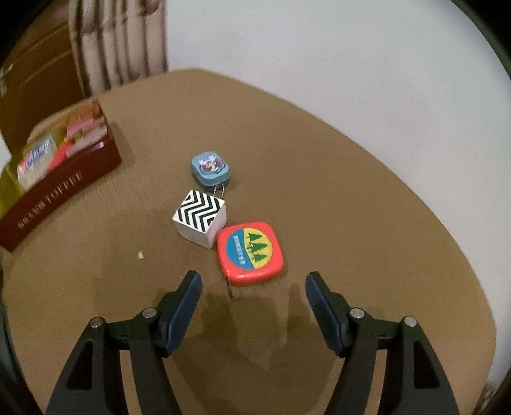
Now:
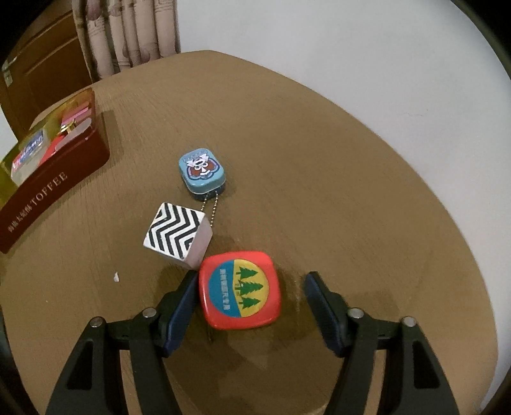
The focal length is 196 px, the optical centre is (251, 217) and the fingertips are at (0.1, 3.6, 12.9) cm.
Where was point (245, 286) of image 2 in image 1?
[254, 246]
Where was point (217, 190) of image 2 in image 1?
[224, 183]
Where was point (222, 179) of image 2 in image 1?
[227, 175]
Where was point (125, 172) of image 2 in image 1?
[138, 173]
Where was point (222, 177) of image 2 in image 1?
[227, 173]
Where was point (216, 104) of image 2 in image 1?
[212, 117]
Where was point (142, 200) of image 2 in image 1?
[159, 195]
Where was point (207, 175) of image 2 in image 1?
[216, 171]
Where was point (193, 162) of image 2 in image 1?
[204, 162]
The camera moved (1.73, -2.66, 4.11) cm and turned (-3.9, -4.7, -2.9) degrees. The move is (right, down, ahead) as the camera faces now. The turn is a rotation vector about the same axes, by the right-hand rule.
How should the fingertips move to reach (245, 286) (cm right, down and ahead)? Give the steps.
In image 1: (254, 246)
Lens distortion: small
Without the rotation = (254, 246) rotated by (3.9, 4.7, 2.9) degrees = (269, 233)
Disparity in y = 233 - 286 = -53 px
Pixels from centre = 233 - 217 = 16 px
Depth = (focal length * move down - pixels from centre * move ahead) / disparity = (196 * (-2.66) - 16 * 4.11) / (-53) = (-521.36 - 65.76) / (-53) = -587.12 / (-53) = 11.1 cm
Right of the camera ~ -0.3 cm
Down from the camera ~ 4.1 cm
Offset = (right, down, depth) - fingertips = (-0.3, 4.1, 11.1) - (0.1, 3.6, 12.9) = (-0.4, 0.5, -1.8) cm
Would closing now pinch that exact spot? yes
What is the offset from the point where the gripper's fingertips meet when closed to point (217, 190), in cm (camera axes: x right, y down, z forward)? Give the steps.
In image 1: (224, 183)
Lens distortion: small
Without the rotation = (224, 183) rotated by (3.9, 4.7, 2.9) degrees = (242, 168)
Disparity in x = 242 - 217 = 25 px
Pixels from centre = 242 - 251 = -9 px
Depth = (focal length * move right - pixels from centre * move ahead) / disparity = (196 * 1.73 - (-9) * 4.11) / 25 = (339.08 - (-36.99)) / 25 = 376.07 / 25 = 15.0 cm
Right of the camera = (x - centre x) * depth / focal length = (217 - 251) * 15.0 / 196 = -2.6 cm
Down from the camera = (y - centre y) * depth / focal length = (190 - 217) * 15.0 / 196 = -2.1 cm
Offset = (right, down, depth) - fingertips = (-2.6, -2.1, 15.0) - (0.1, 3.6, 12.9) = (-2.7, -5.7, 2.1) cm
Would closing now pinch that exact spot? no
